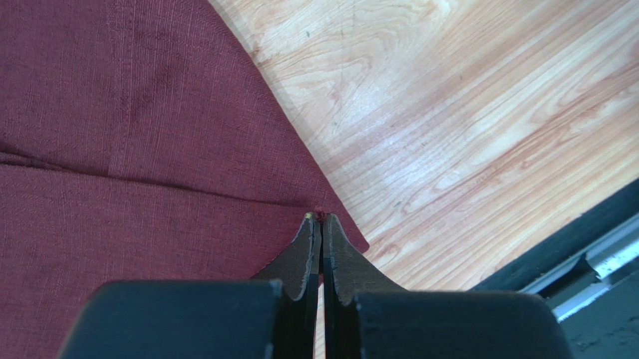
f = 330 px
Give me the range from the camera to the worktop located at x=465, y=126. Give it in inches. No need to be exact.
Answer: Close to 8 inches.
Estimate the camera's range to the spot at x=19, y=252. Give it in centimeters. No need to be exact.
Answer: Looks like 20 centimeters.
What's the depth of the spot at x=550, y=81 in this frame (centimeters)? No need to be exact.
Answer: That's 20 centimeters.
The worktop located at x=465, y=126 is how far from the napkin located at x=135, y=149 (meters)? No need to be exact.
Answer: It's about 0.20 meters.
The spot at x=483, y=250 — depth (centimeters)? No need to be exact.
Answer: Somewhere near 22 centimeters.
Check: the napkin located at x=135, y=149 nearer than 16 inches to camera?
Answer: yes
